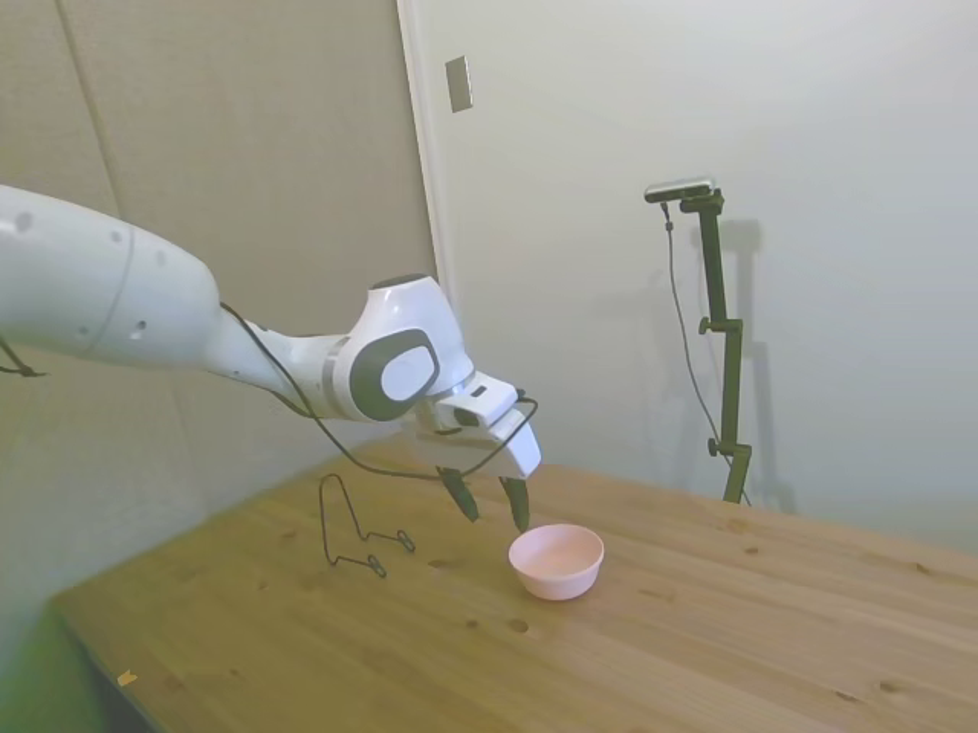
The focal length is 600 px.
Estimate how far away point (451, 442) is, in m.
0.744
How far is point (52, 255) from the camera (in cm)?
39.7
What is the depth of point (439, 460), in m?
0.777
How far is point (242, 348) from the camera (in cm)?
61.0
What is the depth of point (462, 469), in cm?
80.2
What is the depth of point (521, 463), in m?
0.676
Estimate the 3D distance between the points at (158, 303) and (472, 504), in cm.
49.4
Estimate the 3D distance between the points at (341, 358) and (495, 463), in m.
0.223
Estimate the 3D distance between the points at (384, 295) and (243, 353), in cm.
15.4
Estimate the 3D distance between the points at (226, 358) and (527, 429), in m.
0.329
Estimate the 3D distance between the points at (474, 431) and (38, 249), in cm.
43.0
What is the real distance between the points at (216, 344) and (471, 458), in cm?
31.7
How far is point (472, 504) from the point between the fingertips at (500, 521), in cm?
4.6
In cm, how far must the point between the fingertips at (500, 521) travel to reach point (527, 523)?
4.8
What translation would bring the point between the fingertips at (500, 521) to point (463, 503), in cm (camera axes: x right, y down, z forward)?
-4.9, -2.2, 1.1
